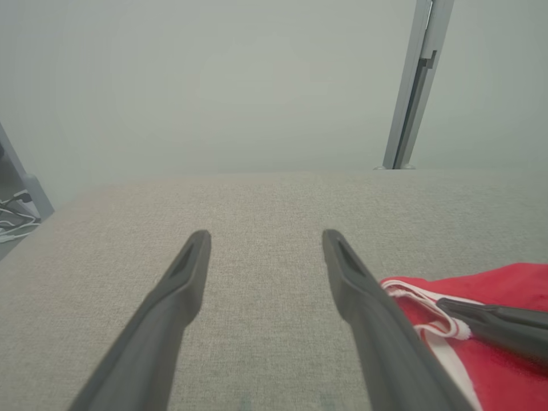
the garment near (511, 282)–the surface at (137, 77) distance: 0.723 m
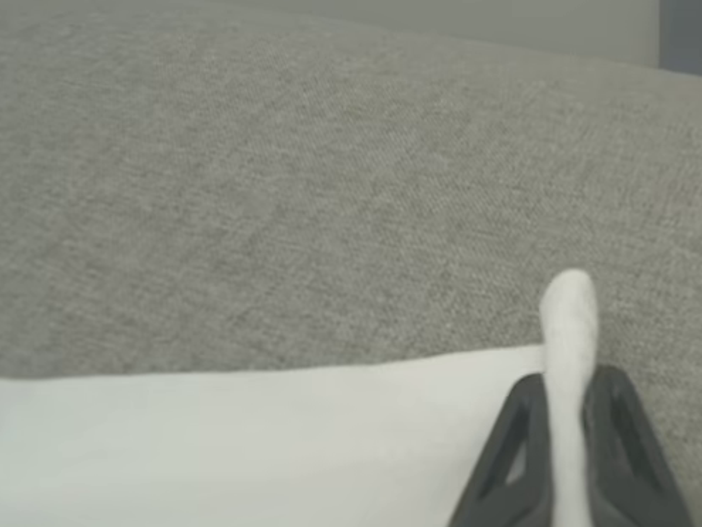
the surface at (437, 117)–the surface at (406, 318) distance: 0.054 m
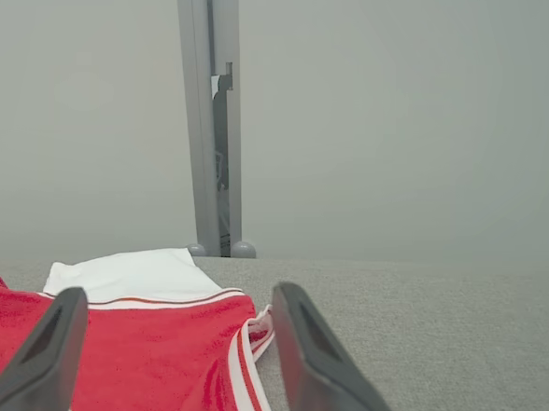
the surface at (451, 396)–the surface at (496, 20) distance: 0.489 m
